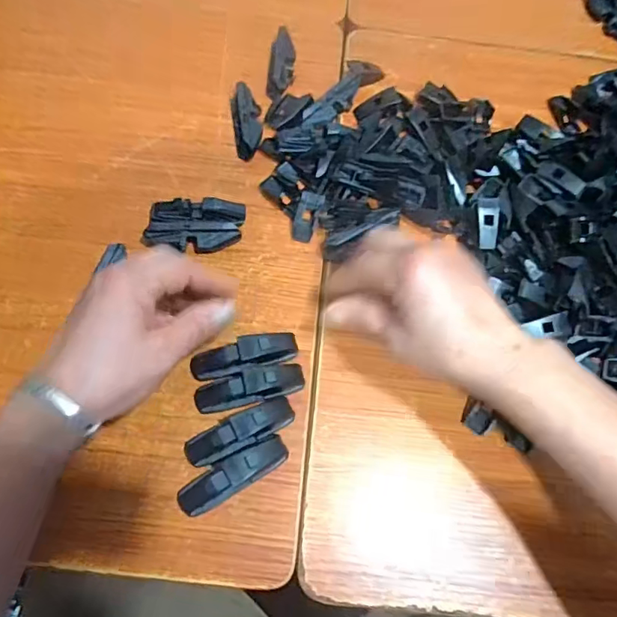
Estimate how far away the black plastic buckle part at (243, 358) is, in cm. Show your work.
Endpoints: (189, 368), (295, 339)
Actual span ≈ 7.8 cm
Apparent span = √((295 − 189)² + (368 − 339)²) = 110 px
Focal length ≈ 520 px
Distance from the camera = focal length × actual span / apparent span = 520 × 7.8 / 110 = 36.9 cm
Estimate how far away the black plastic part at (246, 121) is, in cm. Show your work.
Endpoints: (239, 81), (249, 160)
Actual span ≈ 6.9 cm
Apparent span = √((249 − 239)² + (160 − 81)²) = 80 px
Distance from the camera = focal length × actual span / apparent span = 520 × 6.9 / 80 = 44.9 cm
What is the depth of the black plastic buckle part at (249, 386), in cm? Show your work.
Endpoints: (194, 400), (302, 371)
Actual span ≈ 7.8 cm
Apparent span = √((302 − 194)² + (400 − 371)²) = 112 px
Distance from the camera = focal length × actual span / apparent span = 520 × 7.8 / 112 = 36.2 cm
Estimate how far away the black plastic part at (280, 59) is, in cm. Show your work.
Endpoints: (283, 25), (273, 101)
Actual span ≈ 7.0 cm
Apparent span = √((283 − 273)² + (101 − 25)²) = 77 px
Distance from the camera = focal length × actual span / apparent span = 520 × 7.0 / 77 = 47.3 cm
